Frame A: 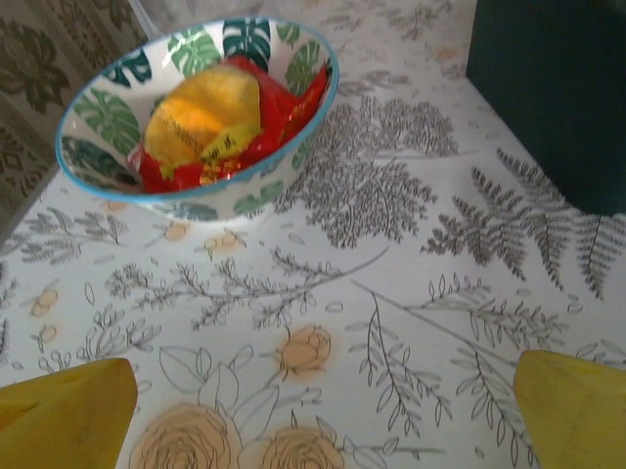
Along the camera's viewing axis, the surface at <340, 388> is 5.4 inches out.
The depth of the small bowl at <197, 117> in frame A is 6.7 inches.
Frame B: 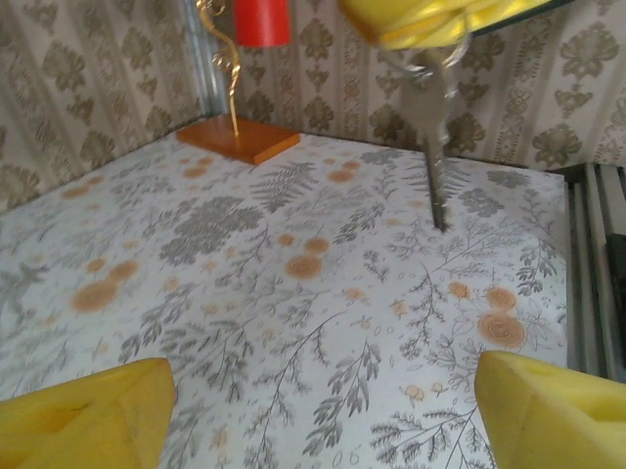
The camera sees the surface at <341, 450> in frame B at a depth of 10.3 inches.
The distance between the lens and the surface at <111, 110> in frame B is 27.0 inches.
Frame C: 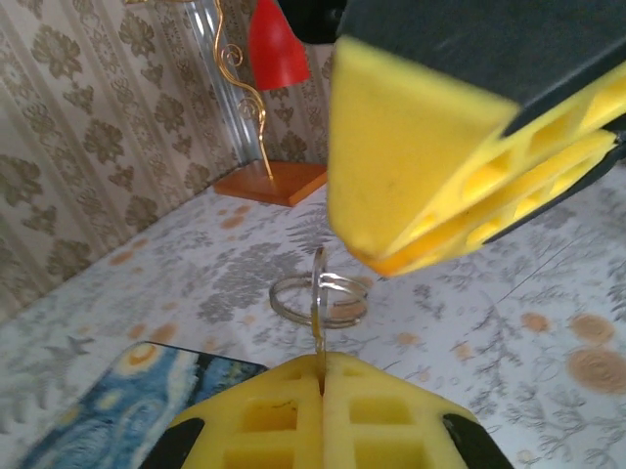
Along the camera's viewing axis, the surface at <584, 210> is 16.9 inches out.
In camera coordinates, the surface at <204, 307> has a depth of 17.5 inches.
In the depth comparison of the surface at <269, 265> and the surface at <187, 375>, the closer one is the surface at <187, 375>.
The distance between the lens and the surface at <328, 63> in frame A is 6.4 inches.
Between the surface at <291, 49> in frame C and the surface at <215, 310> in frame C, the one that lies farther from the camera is the surface at <291, 49> in frame C.
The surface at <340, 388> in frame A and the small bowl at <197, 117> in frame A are 5.0 inches apart.
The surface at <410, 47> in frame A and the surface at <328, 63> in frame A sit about 5.1 inches from each other.
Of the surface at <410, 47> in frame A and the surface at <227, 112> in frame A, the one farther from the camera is the surface at <410, 47> in frame A.
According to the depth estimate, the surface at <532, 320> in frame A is 5.5 inches from the camera.
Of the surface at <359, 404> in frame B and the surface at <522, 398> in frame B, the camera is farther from the surface at <359, 404> in frame B.
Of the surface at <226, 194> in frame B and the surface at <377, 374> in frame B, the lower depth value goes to the surface at <377, 374> in frame B.
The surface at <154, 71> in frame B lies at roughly 29.2 inches from the camera.
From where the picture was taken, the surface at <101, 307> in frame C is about 19.6 inches away.
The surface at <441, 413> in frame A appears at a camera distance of 5.0 inches.
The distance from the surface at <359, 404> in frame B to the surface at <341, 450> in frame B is 1.5 inches.
